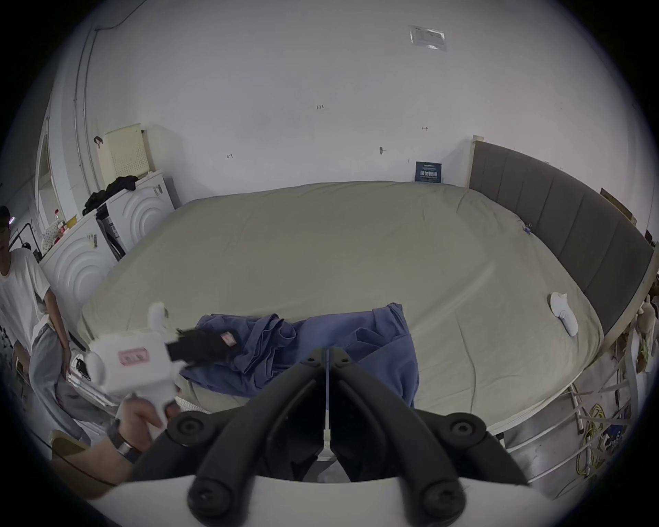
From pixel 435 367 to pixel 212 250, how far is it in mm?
698

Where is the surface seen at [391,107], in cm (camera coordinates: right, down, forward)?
(34.9, -88.6, 83.9)

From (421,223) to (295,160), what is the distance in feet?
2.88

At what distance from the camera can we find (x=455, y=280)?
397mm

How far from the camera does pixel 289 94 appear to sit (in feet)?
2.73

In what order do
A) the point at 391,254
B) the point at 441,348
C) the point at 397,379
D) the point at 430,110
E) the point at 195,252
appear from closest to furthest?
1. the point at 397,379
2. the point at 441,348
3. the point at 391,254
4. the point at 195,252
5. the point at 430,110

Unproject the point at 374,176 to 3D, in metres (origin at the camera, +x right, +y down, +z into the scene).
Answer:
(0.277, -0.544, 1.110)

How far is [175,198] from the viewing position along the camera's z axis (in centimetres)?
128.3

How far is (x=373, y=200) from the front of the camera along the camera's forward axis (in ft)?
2.62

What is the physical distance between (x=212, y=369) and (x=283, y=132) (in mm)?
1214

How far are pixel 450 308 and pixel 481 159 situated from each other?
1013 mm

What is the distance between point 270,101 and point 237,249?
958 mm

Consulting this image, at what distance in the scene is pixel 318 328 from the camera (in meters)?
0.28

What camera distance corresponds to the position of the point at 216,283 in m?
0.46

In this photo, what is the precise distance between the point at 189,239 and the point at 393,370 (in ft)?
2.83

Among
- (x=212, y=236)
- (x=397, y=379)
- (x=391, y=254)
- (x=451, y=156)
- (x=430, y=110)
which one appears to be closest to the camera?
(x=397, y=379)

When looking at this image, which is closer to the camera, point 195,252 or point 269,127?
point 195,252

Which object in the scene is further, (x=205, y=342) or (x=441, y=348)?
(x=441, y=348)

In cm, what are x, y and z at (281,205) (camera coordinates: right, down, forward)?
(-22.2, -26.9, 85.2)

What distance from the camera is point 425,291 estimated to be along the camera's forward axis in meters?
0.39

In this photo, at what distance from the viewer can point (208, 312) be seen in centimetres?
38.5

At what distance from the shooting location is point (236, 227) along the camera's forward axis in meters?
0.71

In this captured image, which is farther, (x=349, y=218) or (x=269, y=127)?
(x=269, y=127)
